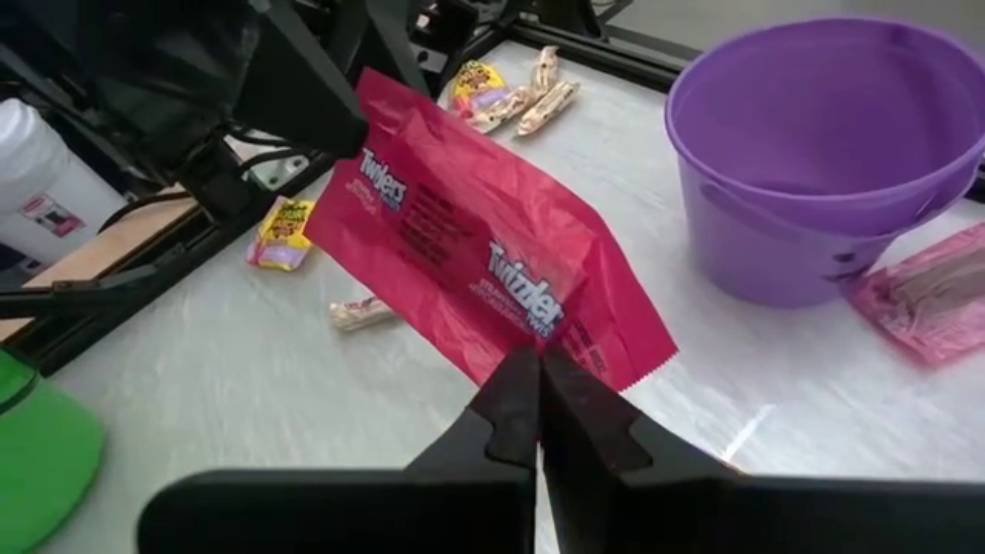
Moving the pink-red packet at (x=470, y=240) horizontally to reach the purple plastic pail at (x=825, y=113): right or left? Right.
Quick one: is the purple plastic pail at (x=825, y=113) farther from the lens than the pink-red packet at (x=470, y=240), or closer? Farther.
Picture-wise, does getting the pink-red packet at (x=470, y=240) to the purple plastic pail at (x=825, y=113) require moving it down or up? Up.
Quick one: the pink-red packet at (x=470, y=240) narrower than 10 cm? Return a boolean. True
